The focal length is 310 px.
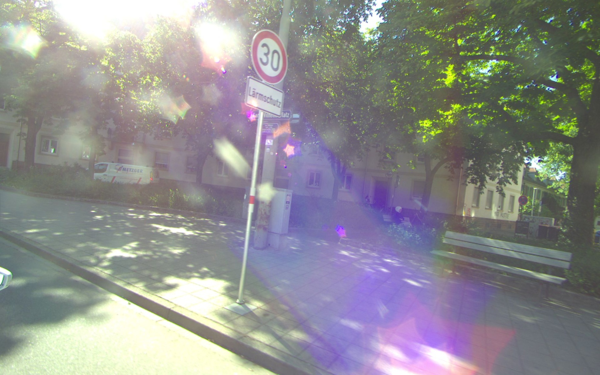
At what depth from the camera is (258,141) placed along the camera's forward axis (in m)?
14.9

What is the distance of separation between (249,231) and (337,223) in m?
3.51

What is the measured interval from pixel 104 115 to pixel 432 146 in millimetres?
15569

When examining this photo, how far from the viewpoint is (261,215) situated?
6730 millimetres

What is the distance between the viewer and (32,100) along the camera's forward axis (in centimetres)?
1339

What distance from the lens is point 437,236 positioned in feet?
24.4

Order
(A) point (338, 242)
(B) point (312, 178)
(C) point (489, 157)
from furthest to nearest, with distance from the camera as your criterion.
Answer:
(B) point (312, 178) → (C) point (489, 157) → (A) point (338, 242)

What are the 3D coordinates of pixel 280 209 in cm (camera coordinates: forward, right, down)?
(688, -47, 29)

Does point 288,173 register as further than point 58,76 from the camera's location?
Yes

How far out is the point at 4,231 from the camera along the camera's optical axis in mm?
6259

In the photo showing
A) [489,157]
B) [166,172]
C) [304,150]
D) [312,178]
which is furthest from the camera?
[312,178]

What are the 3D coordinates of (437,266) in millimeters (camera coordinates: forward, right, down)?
(6801, 3004, 1502)

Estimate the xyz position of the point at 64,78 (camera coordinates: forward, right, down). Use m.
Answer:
(13.75, -10.57, -5.04)

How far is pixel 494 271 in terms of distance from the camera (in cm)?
625

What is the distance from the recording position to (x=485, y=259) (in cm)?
651

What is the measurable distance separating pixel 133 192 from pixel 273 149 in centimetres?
810

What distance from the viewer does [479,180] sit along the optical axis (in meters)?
25.8

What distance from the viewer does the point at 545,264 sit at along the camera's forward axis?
16.8 feet

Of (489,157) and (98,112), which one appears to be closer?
(98,112)

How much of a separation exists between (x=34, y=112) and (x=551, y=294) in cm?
1844

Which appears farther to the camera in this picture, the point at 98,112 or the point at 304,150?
the point at 304,150

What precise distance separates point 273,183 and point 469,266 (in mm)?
4564

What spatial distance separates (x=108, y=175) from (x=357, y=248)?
1781 cm
